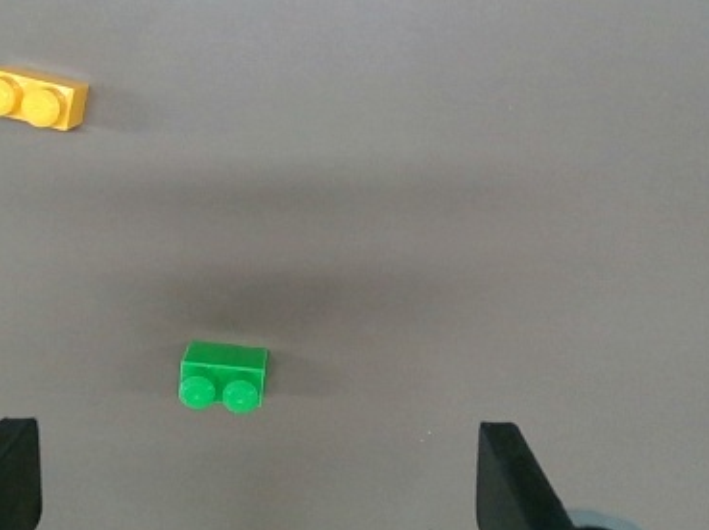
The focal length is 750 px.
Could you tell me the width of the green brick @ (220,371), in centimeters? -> around 6.1 centimeters
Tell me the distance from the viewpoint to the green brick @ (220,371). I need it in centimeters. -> around 55.6 centimeters
